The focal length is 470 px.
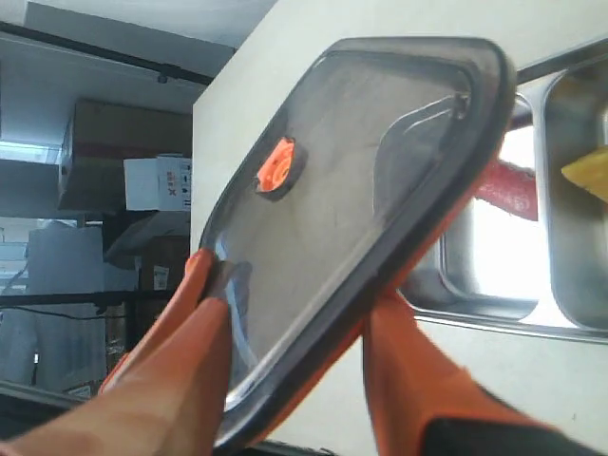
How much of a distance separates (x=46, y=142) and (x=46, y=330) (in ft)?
3.150

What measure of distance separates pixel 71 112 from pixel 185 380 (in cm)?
217.7

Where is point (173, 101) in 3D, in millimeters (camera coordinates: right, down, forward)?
(-549, -460, 2002)

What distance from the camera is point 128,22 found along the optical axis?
2.977ft

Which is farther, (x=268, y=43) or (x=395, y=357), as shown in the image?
(x=268, y=43)

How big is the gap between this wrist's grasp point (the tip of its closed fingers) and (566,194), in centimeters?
21.7

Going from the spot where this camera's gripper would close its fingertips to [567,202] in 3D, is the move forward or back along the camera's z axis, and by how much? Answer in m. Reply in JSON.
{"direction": "forward", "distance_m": 0.150}

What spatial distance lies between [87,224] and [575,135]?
2.285m

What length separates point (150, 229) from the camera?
1937mm

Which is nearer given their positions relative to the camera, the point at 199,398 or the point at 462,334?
the point at 199,398

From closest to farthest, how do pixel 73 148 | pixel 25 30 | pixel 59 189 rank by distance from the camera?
pixel 25 30, pixel 73 148, pixel 59 189

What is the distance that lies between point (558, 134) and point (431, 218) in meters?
0.210

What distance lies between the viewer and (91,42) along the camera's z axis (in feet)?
3.207

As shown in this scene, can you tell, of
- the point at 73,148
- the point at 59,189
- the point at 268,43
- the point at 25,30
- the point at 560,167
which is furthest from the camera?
the point at 59,189

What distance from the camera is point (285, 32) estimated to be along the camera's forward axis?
675 mm

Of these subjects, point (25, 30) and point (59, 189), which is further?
point (59, 189)

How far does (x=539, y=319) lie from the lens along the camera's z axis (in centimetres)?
26.3

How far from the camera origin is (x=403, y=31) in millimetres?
452

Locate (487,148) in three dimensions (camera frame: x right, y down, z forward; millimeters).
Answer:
(42, -14, 106)

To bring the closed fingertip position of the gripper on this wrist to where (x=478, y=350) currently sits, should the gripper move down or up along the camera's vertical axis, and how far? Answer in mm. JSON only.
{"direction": "down", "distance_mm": 73}

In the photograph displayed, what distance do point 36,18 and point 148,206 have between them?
2.954 ft

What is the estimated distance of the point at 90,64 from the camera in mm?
1708

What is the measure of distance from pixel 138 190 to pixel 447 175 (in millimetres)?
1740

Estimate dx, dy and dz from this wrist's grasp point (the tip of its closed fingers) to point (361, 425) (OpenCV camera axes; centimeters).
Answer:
(5.9, 18.0, 34.2)

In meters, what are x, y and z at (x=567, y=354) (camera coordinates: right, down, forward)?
(0.165, 0.091, 0.294)

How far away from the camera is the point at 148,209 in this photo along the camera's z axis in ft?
5.655

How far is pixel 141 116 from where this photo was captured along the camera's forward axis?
2010mm
